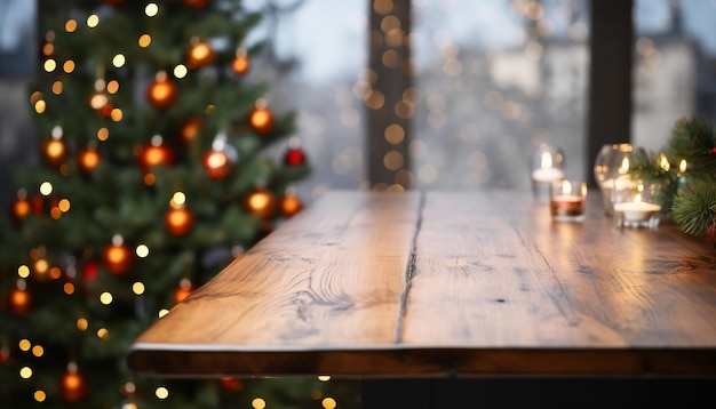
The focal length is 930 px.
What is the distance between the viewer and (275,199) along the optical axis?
311 centimetres

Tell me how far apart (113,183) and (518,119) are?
1587 mm

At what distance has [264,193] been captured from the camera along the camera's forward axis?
3031 mm

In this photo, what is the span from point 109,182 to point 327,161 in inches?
37.3

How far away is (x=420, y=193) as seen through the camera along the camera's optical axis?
103 inches

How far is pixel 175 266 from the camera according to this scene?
287 centimetres

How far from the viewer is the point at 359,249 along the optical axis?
1.50 m

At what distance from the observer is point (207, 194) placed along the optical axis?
115 inches

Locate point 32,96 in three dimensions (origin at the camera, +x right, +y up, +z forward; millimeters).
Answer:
(-1059, 352, 3016)

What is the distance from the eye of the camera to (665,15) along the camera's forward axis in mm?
3543

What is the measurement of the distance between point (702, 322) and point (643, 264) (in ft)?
1.22

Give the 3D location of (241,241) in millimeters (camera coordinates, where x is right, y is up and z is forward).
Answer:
(-377, -121, 3012)

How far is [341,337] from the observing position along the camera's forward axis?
0.91 meters

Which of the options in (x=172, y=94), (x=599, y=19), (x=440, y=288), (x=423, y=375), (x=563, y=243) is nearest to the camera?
(x=423, y=375)

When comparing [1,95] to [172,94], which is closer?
[172,94]

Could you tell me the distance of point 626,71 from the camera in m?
3.56

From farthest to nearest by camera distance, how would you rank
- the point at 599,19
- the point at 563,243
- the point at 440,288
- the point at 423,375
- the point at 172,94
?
1. the point at 599,19
2. the point at 172,94
3. the point at 563,243
4. the point at 440,288
5. the point at 423,375

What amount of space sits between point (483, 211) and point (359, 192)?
25.4 inches

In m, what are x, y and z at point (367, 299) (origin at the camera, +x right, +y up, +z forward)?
(0.01, -0.11, 1.08)

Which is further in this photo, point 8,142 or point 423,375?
point 8,142

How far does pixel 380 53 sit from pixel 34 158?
1.39 meters

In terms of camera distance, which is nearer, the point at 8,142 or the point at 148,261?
the point at 148,261

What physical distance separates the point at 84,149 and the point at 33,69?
72cm
